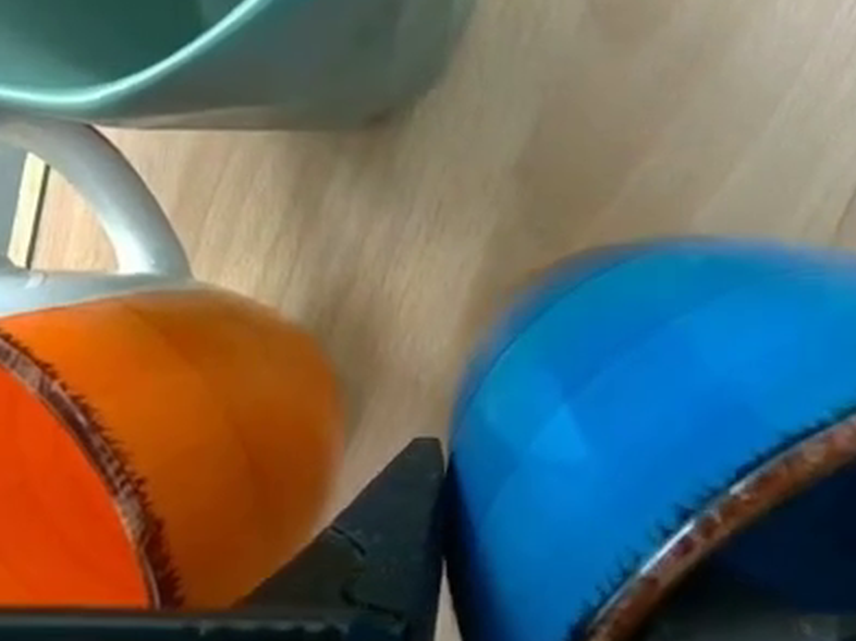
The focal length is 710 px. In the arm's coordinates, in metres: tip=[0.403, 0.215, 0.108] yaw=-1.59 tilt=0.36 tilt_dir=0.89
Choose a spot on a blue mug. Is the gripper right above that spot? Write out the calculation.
Blue mug: pixel (798, 417)
Spot straight below the gripper: (484, 471)
Error right in the image ≈ 0.035 m
Error up in the image ≈ 0.020 m
Image right, in the arm's axes = (cos(yaw), sin(yaw)) = (cos(-1.59), sin(-1.59)) = (-0.019, -1.000)
Image up, in the arm's axes = (-sin(yaw), cos(yaw)) = (1.000, -0.019)
Move = error right × image right + error up × image up = 0.035 × (-0.019, -1.000) + 0.020 × (1.000, -0.019) = (0.019, -0.035) m
Goal = tip + move = (0.403, 0.215) + (0.019, -0.035) = (0.422, 0.180) m
Distance to move = √(0.019² + (-0.035)²) = 0.040 m
Lined up (within 0.02 m)? 0.040 ≥ 0.02, so no
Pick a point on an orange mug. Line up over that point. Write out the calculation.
Orange mug: pixel (18, 439)
Spot straight below the gripper: (484, 471)
Error right in the image ≈ -0.097 m
Error up in the image ≈ -0.004 m
Image right, in the arm's axes = (cos(yaw), sin(yaw)) = (cos(-1.59), sin(-1.59)) = (-0.019, -1.000)
Image up, in the arm's axes = (-sin(yaw), cos(yaw)) = (1.000, -0.019)
Move = error right × image right + error up × image up = -0.097 × (-0.019, -1.000) + (-0.004) × (1.000, -0.019) = (-0.002, 0.097) m
Goal = tip + move = (0.403, 0.215) + (-0.002, 0.097) = (0.401, 0.312) m
Distance to move = √((-0.002)² + 0.097²) = 0.097 m
Lined up already (within 0.02 m)? 0.097 ≥ 0.02, so no
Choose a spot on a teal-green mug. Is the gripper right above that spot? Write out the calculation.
Teal-green mug: pixel (140, 38)
Spot straight below the gripper: (484, 471)
Error right in the image ≈ -0.074 m
Error up in the image ≈ 0.077 m
Image right, in the arm's axes = (cos(yaw), sin(yaw)) = (cos(-1.59), sin(-1.59)) = (-0.019, -1.000)
Image up, in the arm's axes = (-sin(yaw), cos(yaw)) = (1.000, -0.019)
Move = error right × image right + error up × image up = -0.074 × (-0.019, -1.000) + 0.077 × (1.000, -0.019) = (0.078, 0.073) m
Goal = tip + move = (0.403, 0.215) + (0.078, 0.073) = (0.481, 0.288) m
Distance to move = √(0.078² + 0.073²) = 0.107 m
Lined up (within 0.02 m)? 0.107 ≥ 0.02, so no
